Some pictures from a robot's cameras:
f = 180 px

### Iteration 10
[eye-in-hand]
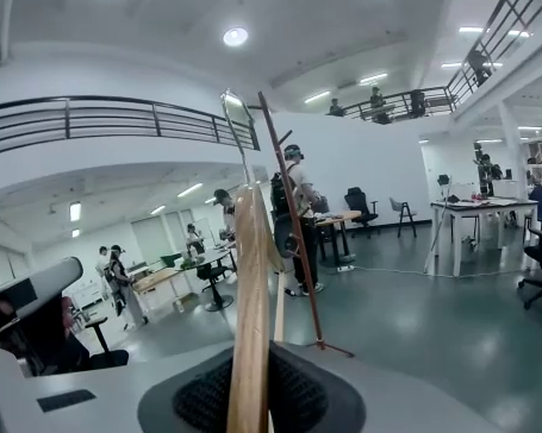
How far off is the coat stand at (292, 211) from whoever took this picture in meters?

0.98 m or so.

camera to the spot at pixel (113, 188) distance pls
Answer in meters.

3.22 m.


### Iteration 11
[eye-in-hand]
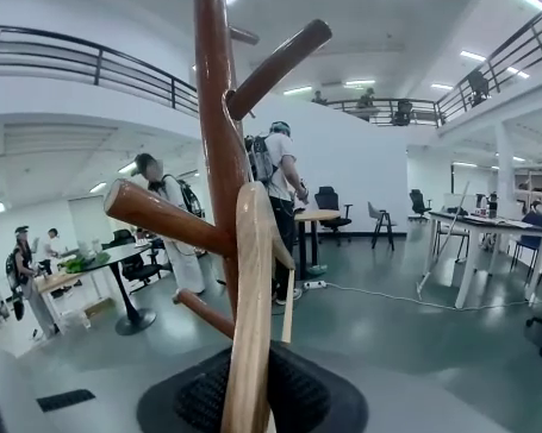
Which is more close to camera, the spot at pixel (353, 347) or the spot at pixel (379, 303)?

I'd say the spot at pixel (353, 347).

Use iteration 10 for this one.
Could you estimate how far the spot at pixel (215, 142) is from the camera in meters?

It's 4.41 m away.

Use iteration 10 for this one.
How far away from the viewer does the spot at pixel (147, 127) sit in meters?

Looks like 2.90 m.

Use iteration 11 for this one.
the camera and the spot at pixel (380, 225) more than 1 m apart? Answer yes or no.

yes

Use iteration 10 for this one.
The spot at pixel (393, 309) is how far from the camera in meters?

Depth: 1.48 m.

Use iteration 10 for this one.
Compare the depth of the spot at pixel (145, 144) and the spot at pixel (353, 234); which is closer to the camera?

The spot at pixel (145, 144) is in front.

